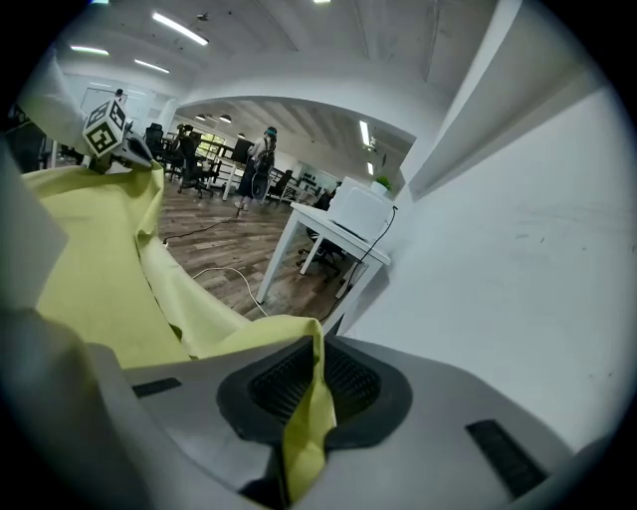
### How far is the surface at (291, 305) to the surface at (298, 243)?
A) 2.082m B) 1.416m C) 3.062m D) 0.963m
B

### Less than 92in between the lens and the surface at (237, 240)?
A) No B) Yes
B

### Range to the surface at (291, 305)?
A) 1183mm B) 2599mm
A

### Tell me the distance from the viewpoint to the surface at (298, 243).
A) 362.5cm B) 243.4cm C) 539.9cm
B

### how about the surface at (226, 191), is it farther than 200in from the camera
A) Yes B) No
B

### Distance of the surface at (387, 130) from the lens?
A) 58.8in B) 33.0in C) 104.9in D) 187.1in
A

